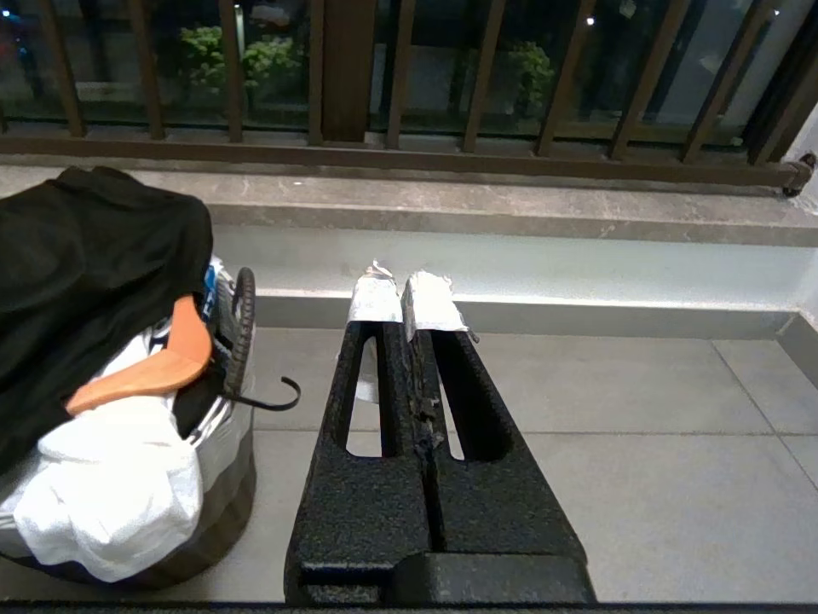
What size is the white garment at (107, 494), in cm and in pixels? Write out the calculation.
Actual size ≈ 12.6 cm
Endpoints: (76, 417), (139, 572)
Apparent size = √((139 - 76)² + (572 - 417)²) = 167 px
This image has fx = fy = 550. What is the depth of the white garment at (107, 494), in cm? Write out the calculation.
Distance = focal length × actual size / apparent size = 550 × 12.6 / 167 = 41.5 cm
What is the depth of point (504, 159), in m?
0.874
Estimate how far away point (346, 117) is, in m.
0.871
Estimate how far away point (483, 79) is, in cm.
81.4
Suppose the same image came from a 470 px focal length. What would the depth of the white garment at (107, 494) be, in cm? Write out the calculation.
Distance = focal length × actual size / apparent size = 470 × 12.6 / 167 = 35.5 cm
